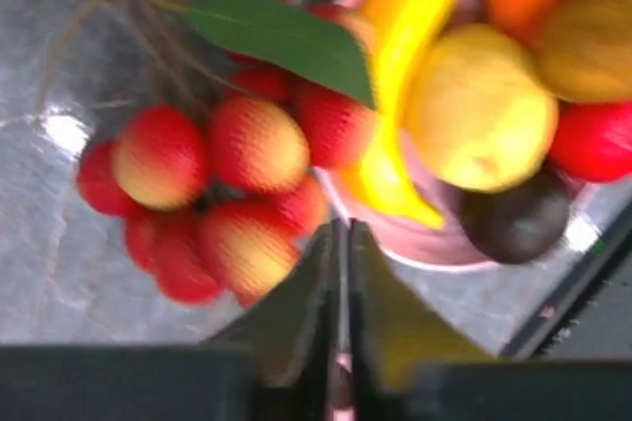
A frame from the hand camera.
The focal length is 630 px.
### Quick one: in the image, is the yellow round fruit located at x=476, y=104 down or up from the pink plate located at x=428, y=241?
up

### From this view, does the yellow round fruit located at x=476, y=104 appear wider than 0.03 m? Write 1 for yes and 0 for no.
1

